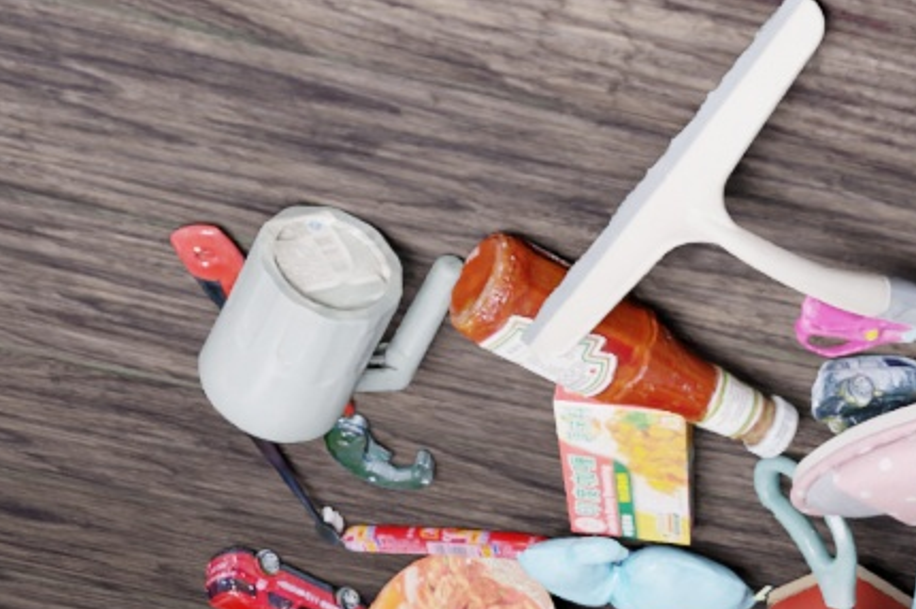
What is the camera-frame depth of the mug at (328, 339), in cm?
104.2
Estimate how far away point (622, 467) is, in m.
1.162
